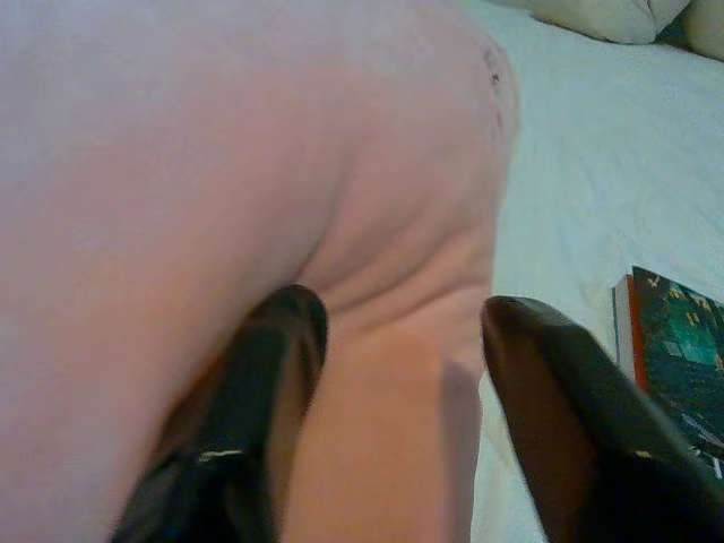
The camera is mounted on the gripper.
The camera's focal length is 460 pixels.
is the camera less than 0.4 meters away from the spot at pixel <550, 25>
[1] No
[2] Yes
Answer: 1
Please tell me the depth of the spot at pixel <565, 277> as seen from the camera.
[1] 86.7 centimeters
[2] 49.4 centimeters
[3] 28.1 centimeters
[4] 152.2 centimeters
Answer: 3
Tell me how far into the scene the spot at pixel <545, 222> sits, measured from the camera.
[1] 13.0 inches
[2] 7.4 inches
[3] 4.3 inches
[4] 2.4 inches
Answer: 1
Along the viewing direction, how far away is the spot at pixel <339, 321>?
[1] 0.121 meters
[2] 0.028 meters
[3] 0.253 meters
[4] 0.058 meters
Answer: 1
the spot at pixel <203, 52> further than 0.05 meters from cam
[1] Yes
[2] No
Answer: 1
